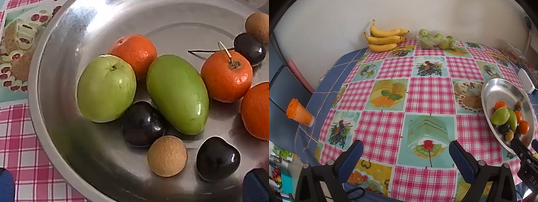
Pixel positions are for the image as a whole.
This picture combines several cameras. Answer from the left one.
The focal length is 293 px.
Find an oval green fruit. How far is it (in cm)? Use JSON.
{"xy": [178, 93], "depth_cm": 17.8}
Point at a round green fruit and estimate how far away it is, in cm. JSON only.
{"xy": [107, 88], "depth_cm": 17.1}
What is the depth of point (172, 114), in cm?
17.9
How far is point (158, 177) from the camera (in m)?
0.18
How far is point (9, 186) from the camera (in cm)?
9.7
